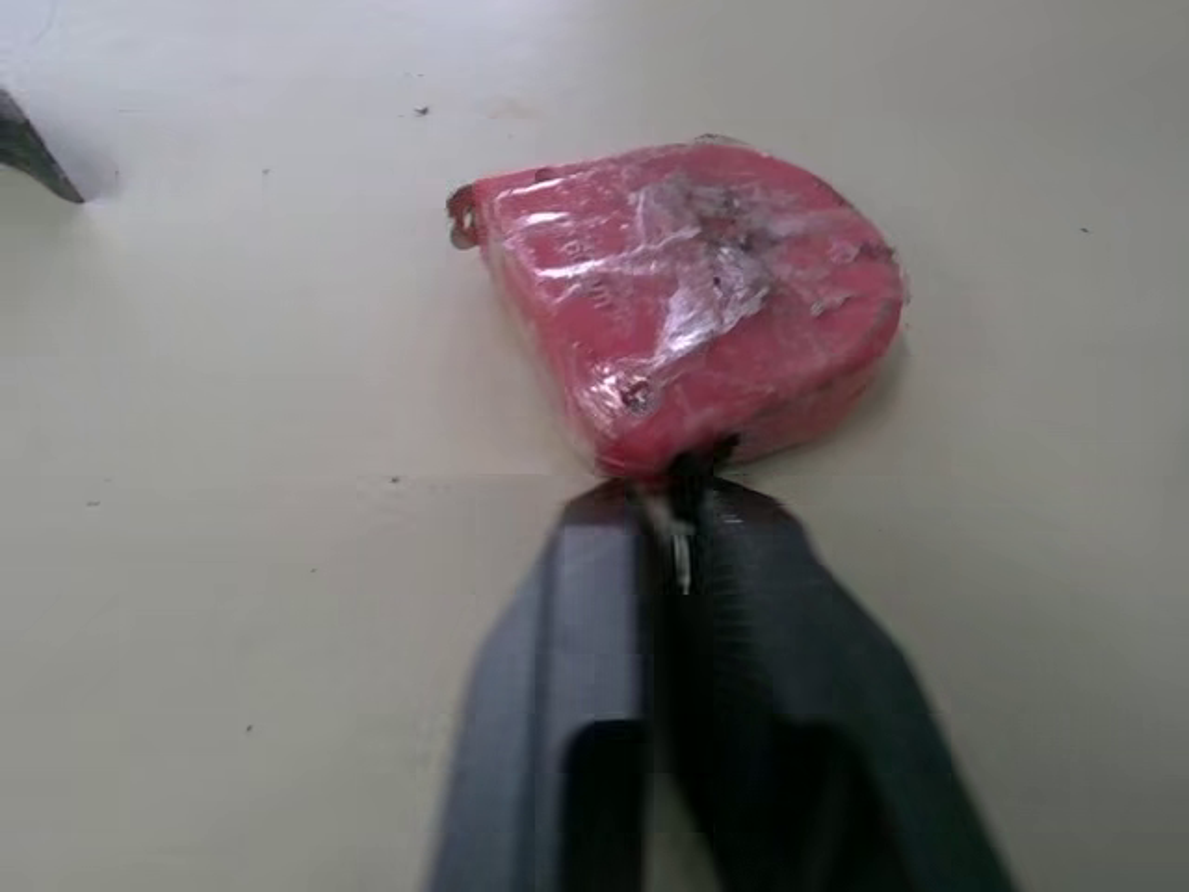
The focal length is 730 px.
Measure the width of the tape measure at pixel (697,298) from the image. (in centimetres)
roughly 5.2 cm
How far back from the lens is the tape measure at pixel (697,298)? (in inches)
Maybe 3.8 in.
